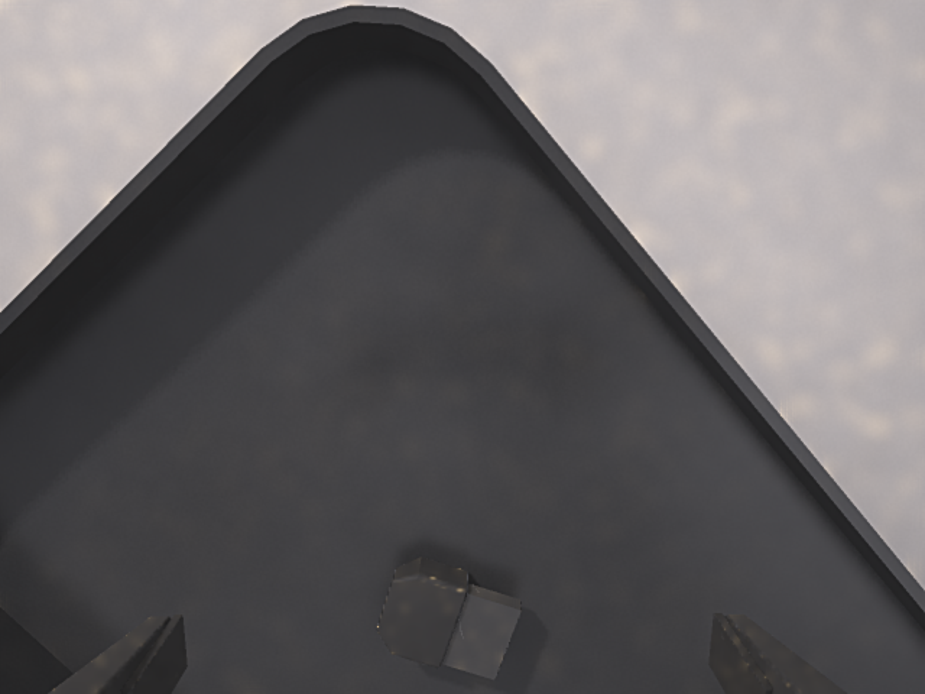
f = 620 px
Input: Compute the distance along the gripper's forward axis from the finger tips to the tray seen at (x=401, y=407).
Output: 7.9 cm
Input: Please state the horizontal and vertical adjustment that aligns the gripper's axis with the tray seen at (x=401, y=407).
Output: left: 1.4 cm, up: 1.5 cm
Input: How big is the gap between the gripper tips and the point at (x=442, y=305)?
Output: 9.1 cm
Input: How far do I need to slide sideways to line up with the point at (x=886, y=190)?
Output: right: 11.6 cm
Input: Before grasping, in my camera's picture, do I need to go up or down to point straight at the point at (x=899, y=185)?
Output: up
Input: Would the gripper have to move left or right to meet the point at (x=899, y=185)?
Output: right
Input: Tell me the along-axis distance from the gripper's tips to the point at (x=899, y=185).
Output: 7.8 cm
